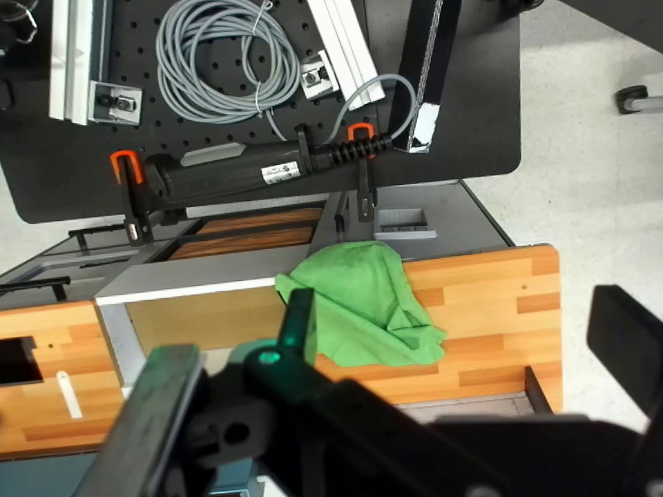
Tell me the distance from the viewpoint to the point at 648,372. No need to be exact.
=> Around 12 cm
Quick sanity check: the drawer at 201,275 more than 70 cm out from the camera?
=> Yes
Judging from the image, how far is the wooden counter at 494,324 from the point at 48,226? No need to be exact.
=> Around 126 cm
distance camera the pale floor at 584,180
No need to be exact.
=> Around 122 cm
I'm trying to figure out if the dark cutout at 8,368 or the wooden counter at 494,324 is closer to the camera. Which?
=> The wooden counter
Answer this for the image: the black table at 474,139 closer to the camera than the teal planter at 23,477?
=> Yes
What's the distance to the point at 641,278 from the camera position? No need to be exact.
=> Around 129 cm
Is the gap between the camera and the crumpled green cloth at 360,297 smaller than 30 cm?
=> No
